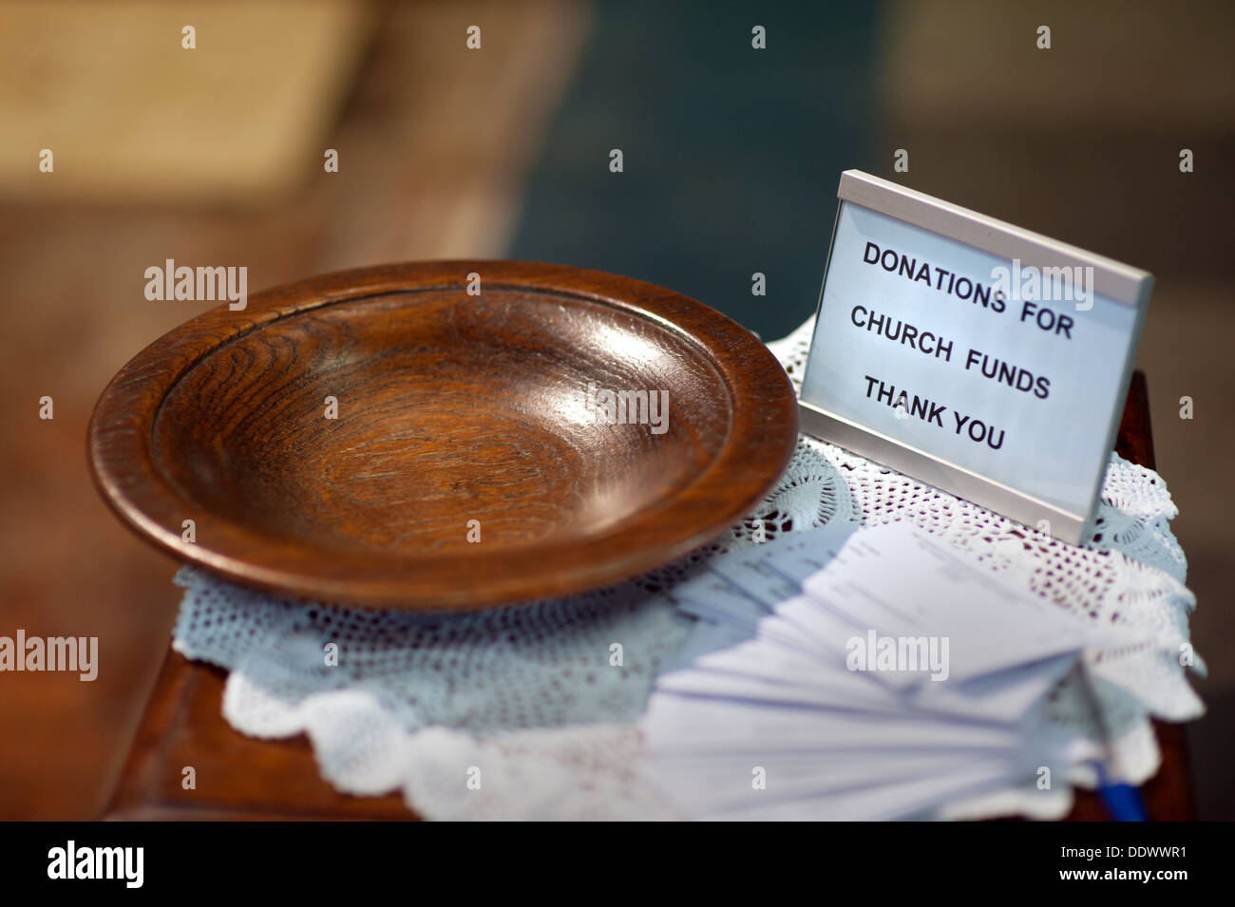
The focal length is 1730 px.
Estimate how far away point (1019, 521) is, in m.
0.688
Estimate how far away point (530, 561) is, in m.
0.590
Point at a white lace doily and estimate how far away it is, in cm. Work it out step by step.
Location: (588, 704)
Endpoints: (225, 711), (1181, 585)
Apparent size = sqrt((1181 - 225)^2 + (711 - 585)^2) = 964 px
True size: about 34.8 cm
Distance from the camera = focal length * true size / apparent size = 1730 * 34.8 / 964 = 62.5 cm
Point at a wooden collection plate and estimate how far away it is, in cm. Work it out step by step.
Location: (440, 433)
Endpoints: (89, 448), (795, 419)
Apparent size = sqrt((795 - 89)^2 + (448 - 419)^2) = 707 px
True size: about 28.7 cm
Distance from the camera = focal length * true size / apparent size = 1730 * 28.7 / 707 = 70.2 cm
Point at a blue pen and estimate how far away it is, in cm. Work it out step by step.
Location: (1110, 787)
Endpoints: (1078, 662), (1128, 821)
Apparent size = sqrt((1128 - 1078)^2 + (821 - 662)^2) = 167 px
True size: about 5.6 cm
Distance from the camera = focal length * true size / apparent size = 1730 * 5.6 / 167 = 58.0 cm
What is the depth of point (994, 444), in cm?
68.5
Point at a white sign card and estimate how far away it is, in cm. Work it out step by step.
Location: (974, 351)
Endpoints: (832, 244), (1107, 459)
Apparent size = sqrt((1107 - 832)^2 + (459 - 244)^2) = 349 px
True size: about 13.8 cm
Distance from the camera = focal length * true size / apparent size = 1730 * 13.8 / 349 = 68.4 cm
